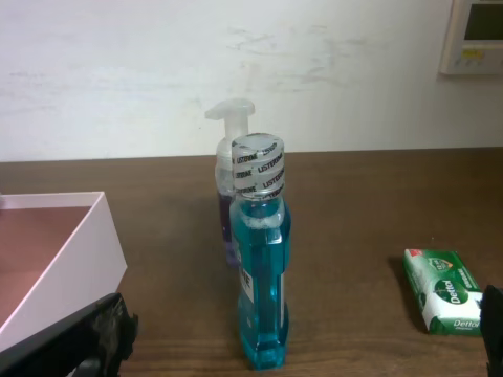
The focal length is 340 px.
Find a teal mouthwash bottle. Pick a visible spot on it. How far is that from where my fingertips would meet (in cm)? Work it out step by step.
Where the fingertips would meet: pixel (289, 312), depth ≈ 9.5 cm
Teal mouthwash bottle: pixel (259, 209), depth ≈ 20.4 cm
Forward = object depth - fingertip depth = 20.4 - 9.5 = 10.9 cm
Right of the fingertips ≈ -1.8 cm
Down from the fingertips ≈ -2.1 cm
Distance = √(forward² + right² + down²) = √(10.9² + (-1.8)² + (-2.1)²) = 11.2 cm
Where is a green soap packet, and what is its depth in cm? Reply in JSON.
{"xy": [447, 292], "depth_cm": 28.9}
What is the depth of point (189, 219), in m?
0.44
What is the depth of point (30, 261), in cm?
34.3
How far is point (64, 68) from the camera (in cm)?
53.4
